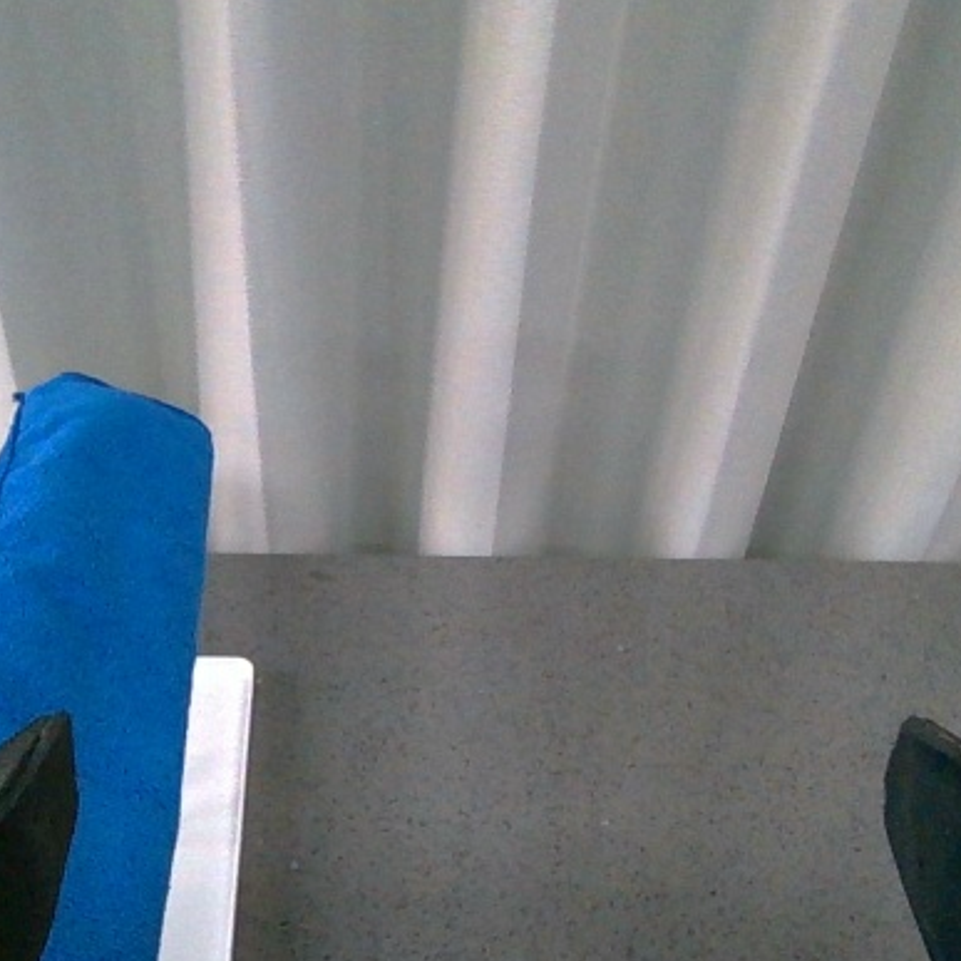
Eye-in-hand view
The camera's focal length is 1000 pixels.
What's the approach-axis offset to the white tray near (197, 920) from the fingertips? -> 0.202 m
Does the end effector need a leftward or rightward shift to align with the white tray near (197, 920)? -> left
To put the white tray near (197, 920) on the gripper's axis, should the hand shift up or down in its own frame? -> down
